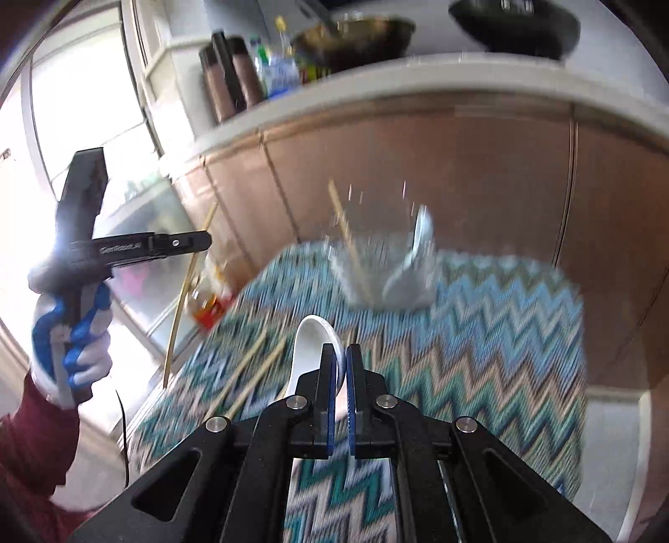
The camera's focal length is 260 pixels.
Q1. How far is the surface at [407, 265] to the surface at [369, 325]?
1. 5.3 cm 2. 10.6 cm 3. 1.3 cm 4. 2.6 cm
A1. 2

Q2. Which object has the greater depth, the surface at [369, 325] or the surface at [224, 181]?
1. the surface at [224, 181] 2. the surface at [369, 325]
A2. 1

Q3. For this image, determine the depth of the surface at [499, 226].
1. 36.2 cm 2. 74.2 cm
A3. 1

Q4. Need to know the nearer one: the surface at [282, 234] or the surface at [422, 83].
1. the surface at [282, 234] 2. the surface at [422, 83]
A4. 2

